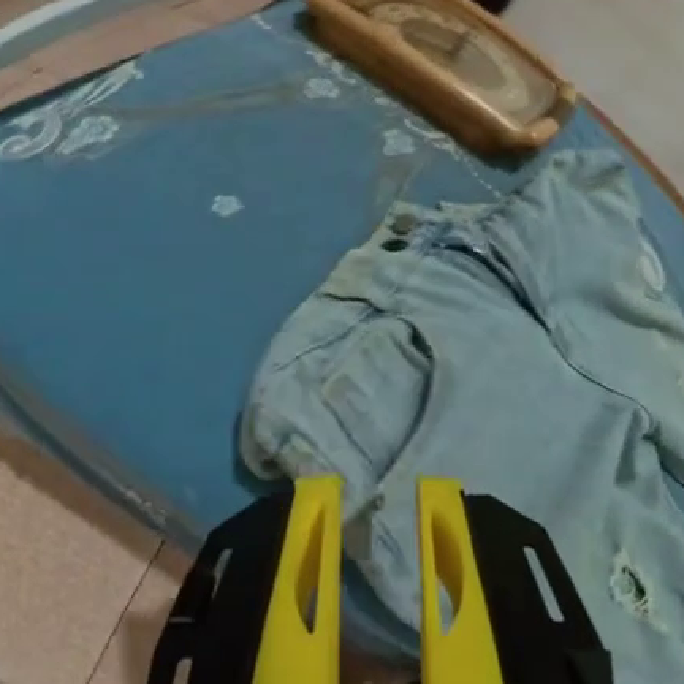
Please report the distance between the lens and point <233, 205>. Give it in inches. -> 18.2 inches
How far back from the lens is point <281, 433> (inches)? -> 13.8 inches
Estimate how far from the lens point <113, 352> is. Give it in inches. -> 14.1 inches
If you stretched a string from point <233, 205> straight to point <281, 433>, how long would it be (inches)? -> 9.8 inches
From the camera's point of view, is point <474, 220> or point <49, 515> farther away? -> point <49, 515>
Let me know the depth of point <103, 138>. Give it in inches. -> 17.8 inches
